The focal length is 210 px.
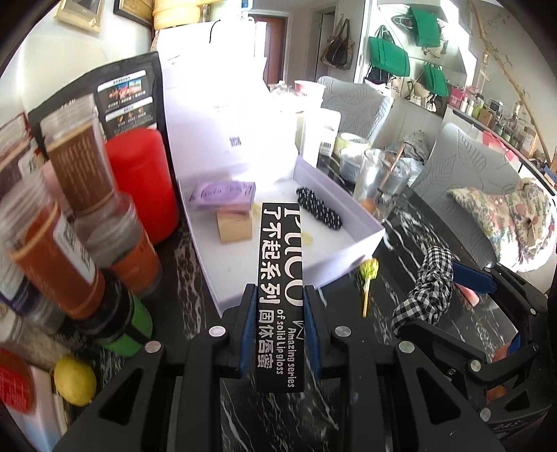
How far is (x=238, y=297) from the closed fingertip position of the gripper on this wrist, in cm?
6.6

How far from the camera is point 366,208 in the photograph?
0.330m

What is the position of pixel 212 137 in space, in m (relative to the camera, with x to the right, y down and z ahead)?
(-0.111, -0.169, 0.329)

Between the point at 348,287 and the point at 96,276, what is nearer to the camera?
the point at 96,276

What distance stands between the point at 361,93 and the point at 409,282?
73.4 centimetres

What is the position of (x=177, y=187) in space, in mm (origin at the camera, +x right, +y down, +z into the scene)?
(-170, -82, 329)

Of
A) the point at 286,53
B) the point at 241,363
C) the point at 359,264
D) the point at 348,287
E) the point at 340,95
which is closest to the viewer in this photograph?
the point at 241,363

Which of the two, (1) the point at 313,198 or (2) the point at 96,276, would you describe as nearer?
(2) the point at 96,276

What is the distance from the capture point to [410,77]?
4.962 feet

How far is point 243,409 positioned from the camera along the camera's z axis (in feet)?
0.503

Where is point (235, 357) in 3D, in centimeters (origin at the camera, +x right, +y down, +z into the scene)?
(-1.6, 4.5, 6.8)

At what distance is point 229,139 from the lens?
13.31 inches

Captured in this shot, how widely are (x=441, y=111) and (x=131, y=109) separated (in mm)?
2887

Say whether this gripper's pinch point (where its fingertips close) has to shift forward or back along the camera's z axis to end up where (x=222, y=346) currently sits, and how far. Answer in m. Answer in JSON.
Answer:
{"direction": "back", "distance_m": 0.057}

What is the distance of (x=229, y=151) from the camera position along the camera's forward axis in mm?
335

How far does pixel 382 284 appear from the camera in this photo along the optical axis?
26.4 cm

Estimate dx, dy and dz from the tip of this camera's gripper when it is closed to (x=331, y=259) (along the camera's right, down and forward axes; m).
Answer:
(0.059, -0.009, 0.094)

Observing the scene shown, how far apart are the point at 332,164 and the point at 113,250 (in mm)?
484

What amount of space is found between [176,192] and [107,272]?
0.667 feet

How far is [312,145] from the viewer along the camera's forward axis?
421 mm

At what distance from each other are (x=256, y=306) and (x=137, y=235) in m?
0.161

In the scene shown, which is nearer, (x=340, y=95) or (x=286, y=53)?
(x=340, y=95)

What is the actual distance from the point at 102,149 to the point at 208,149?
0.202m

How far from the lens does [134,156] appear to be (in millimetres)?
191

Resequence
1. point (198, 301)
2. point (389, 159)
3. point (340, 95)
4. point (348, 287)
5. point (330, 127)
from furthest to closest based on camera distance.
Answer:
point (340, 95) > point (330, 127) > point (389, 159) > point (348, 287) > point (198, 301)

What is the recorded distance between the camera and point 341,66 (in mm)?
1595

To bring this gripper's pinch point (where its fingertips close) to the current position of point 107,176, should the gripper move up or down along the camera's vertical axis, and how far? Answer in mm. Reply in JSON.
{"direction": "up", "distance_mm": 90}
